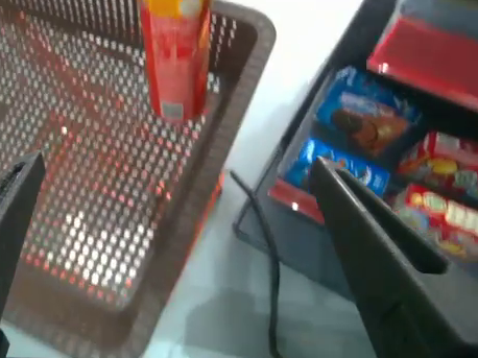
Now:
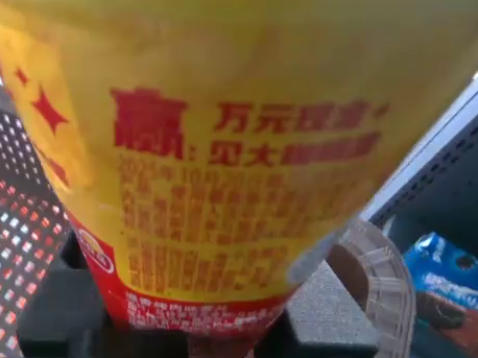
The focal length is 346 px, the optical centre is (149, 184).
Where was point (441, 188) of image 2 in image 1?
[362, 24]
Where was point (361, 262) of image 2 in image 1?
[256, 28]
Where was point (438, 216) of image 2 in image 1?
[360, 48]
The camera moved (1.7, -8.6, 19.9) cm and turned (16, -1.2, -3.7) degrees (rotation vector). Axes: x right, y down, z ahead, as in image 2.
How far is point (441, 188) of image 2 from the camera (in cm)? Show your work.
In image 1: (362, 24)
Lens distortion: small
With the camera's turn undone = (362, 24) rotated by (-16, 1.2, 3.7) degrees = (361, 142)
Parallax in x = 361 - 441 = -80 px
Pixels from centre = 361 - 149 = 212 px
Depth = (focal length · move right - pixels from centre · move ahead) / parallax = (346 · 1.7 - 212 · 19.9) / (-80) = (588.2 - 4218.8) / (-80) = -3630.6 / (-80) = 45.4 cm
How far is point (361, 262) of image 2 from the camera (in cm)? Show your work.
In image 1: (256, 28)
Lens distortion: small
With the camera's turn undone = (256, 28) rotated by (-16, 1.2, 3.7) degrees = (262, 140)
Parallax in y = 140 - 262 = -122 px
Pixels from centre = 140 - 184 = -44 px
Depth = (focal length · move down - pixels from centre · move ahead) / parallax = (346 · (-8.6) - (-44) · 19.9) / (-122) = (-2975.6 - (-875.6)) / (-122) = -2100 / (-122) = 17.2 cm
